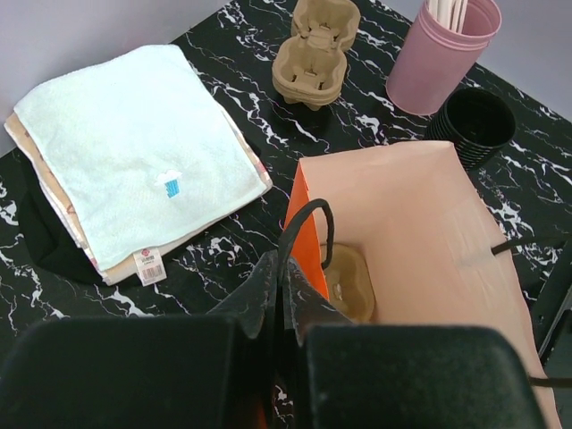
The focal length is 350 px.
Laterally, the pale towel at (121, 124) lies away from the gripper tips by 8.7 in to the left.
To be in line with the bag at (406, 205), the fingertips should slide 4.1 in to the right.
Only counting the approach direction, the pale towel at (121, 124) is forward of the fingertip plane by 12.3 in.
Seen from the wrist camera, the ribbed black cup at (474, 120) is offset from the fingertips by 9.7 in to the right.
Moving straight along its axis, the tool tip reaches the level of the bag at (406, 205) after 4.8 in.
